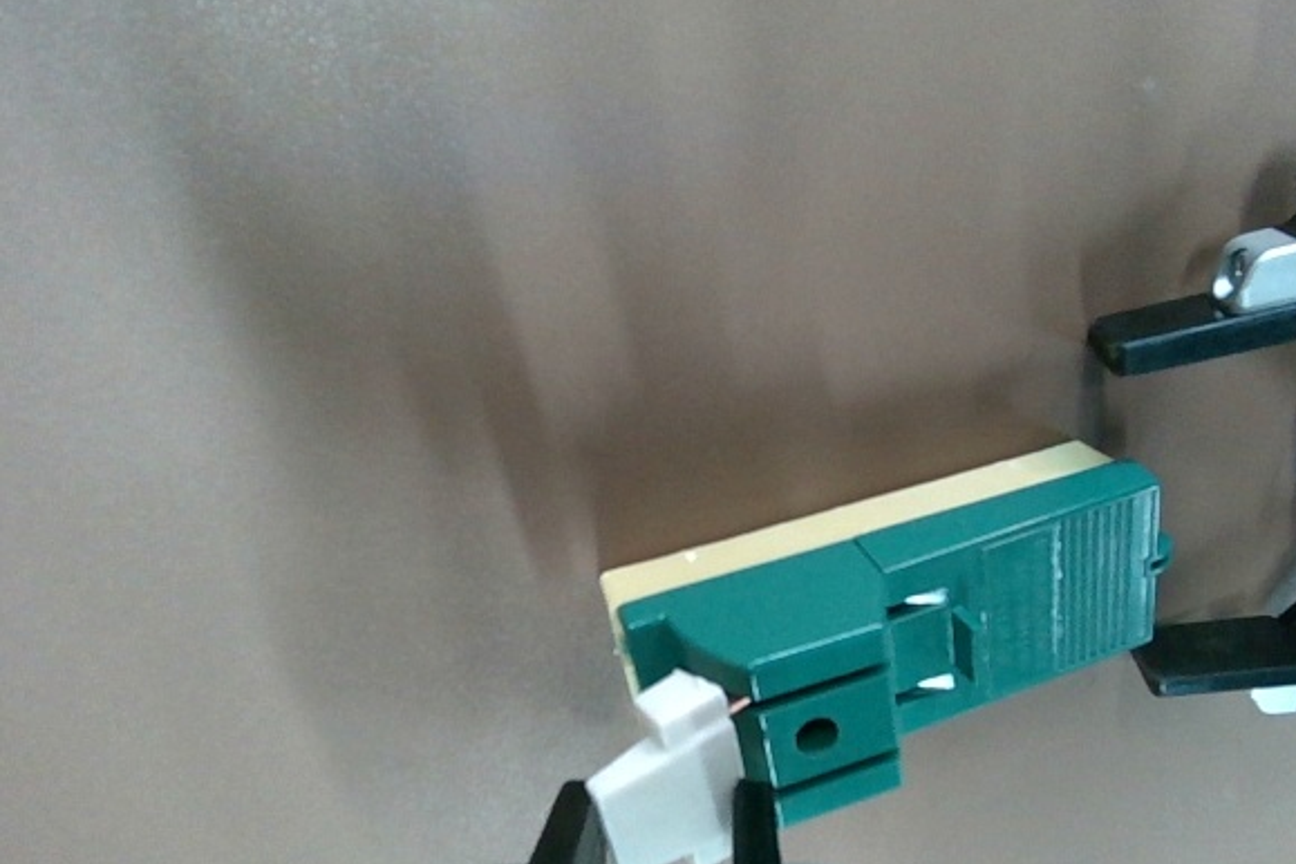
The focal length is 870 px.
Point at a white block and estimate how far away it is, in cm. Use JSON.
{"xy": [663, 797], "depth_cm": 15.5}
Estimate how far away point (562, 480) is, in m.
0.179
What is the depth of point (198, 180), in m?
0.144
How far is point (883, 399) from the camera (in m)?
0.191
